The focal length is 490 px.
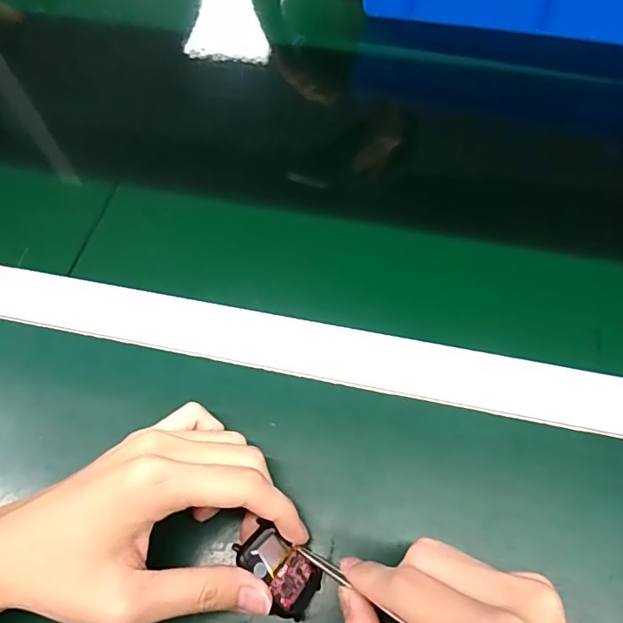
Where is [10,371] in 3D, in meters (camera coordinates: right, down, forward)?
(-0.197, 0.041, 0.334)

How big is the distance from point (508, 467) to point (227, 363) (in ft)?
0.625

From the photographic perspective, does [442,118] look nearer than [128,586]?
No

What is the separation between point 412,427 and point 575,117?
802 mm

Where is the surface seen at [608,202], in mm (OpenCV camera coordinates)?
(535, -191, 875)

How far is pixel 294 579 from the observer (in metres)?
0.248

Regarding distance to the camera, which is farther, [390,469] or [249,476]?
[390,469]

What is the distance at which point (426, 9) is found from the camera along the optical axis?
505mm

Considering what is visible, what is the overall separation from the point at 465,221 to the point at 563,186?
0.626ft

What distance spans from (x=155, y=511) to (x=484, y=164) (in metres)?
0.920

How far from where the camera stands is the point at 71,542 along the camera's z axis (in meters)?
0.220

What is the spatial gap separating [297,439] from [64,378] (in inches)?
6.26

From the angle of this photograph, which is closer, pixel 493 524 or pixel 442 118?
pixel 493 524

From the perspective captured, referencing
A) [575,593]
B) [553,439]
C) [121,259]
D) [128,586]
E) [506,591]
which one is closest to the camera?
[506,591]

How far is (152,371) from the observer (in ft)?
1.088

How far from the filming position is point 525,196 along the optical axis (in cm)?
94.9

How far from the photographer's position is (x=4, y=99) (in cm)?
83.3

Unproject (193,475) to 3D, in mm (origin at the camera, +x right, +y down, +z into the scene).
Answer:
(-55, 78, 229)

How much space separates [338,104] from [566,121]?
445 millimetres

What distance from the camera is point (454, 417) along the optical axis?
29.8cm

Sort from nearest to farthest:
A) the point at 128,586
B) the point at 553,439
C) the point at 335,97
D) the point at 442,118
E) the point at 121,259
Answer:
the point at 128,586, the point at 553,439, the point at 121,259, the point at 442,118, the point at 335,97

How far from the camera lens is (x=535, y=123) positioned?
907 mm

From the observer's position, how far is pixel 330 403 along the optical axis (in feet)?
1.009
